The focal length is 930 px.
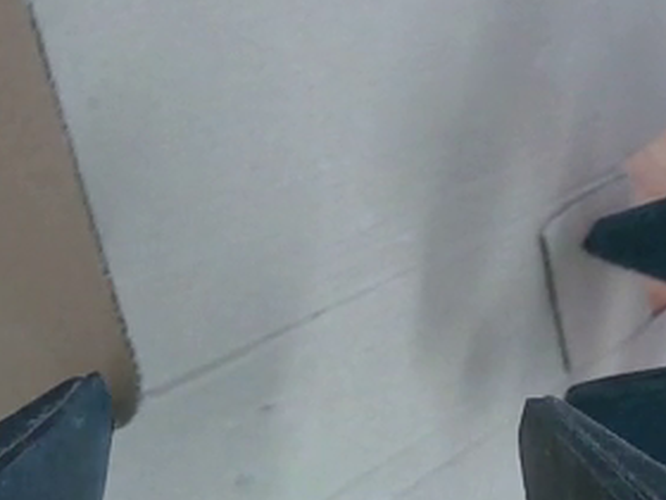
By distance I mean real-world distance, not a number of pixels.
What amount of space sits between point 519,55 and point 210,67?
122mm

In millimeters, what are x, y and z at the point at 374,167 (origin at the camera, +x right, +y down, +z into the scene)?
(11, -23, 262)

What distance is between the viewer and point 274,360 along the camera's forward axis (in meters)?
0.24

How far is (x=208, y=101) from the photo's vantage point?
22.5cm

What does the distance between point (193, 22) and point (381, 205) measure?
75mm

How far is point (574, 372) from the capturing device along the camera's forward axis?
323 millimetres

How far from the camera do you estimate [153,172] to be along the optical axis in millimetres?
214

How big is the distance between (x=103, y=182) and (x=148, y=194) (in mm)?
12

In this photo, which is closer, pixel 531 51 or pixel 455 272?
pixel 455 272

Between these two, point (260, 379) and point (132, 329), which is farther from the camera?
point (260, 379)

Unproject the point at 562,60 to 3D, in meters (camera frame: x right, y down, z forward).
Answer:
(0.078, -0.064, 0.321)

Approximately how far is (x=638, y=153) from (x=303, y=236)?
6.63 inches

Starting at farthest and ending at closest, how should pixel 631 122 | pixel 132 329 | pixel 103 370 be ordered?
1. pixel 631 122
2. pixel 132 329
3. pixel 103 370

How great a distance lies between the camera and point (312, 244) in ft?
0.81

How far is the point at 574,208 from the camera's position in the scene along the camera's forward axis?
0.32m

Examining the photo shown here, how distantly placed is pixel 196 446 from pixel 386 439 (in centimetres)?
6.4

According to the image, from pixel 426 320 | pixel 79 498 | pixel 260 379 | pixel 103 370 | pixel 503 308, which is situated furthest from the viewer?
pixel 503 308

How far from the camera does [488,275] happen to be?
294 millimetres

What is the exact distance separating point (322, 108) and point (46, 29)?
3.06 inches

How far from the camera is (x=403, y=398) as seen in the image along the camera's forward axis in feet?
0.88

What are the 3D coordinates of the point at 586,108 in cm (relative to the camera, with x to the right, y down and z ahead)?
(8.9, -5.0, 33.1)

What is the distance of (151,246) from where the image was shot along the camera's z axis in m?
0.21
